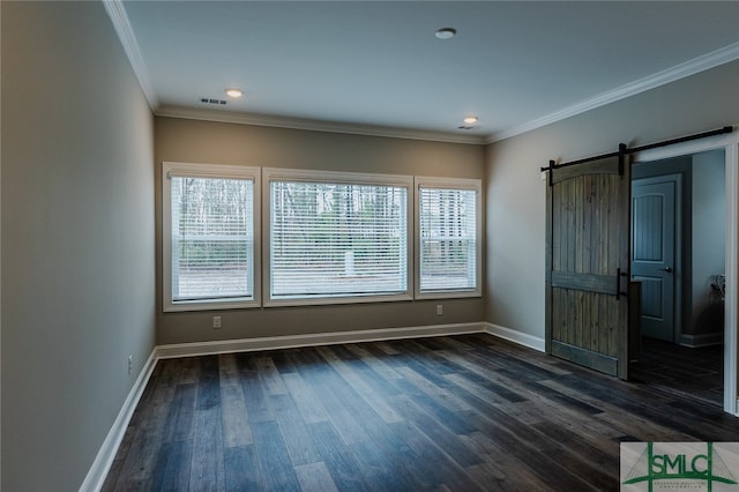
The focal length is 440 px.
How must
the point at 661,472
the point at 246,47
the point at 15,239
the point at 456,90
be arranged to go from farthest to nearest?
1. the point at 456,90
2. the point at 246,47
3. the point at 661,472
4. the point at 15,239

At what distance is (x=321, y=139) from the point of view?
5359 millimetres

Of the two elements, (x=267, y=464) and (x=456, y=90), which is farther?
(x=456, y=90)

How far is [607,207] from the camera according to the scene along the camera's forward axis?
4.25 meters

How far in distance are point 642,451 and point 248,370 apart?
3.28 m

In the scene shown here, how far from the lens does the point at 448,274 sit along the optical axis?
600 centimetres

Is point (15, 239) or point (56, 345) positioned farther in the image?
point (56, 345)

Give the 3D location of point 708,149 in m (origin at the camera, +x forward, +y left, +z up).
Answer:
(3.42, -2.63, 0.75)

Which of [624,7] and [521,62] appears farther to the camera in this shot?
[521,62]

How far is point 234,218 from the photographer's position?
500 centimetres

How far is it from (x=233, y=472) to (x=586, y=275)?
146 inches

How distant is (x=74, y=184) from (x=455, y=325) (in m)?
4.96

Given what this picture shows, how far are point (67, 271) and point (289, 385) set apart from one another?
2371 millimetres

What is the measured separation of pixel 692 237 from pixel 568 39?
3.73 m

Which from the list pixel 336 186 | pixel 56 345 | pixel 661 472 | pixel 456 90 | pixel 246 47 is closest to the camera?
pixel 56 345

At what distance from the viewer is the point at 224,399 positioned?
3557 millimetres

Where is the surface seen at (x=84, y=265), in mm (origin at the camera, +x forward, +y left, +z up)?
(2143, 1384, -93)

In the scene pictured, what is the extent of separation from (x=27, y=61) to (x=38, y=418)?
1.25 metres

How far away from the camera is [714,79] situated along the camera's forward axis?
134 inches

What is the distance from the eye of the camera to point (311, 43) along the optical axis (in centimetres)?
319

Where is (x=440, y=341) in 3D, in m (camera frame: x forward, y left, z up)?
(5.63, -0.91, -1.22)

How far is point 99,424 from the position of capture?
2.39 meters

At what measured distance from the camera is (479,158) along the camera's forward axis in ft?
20.2
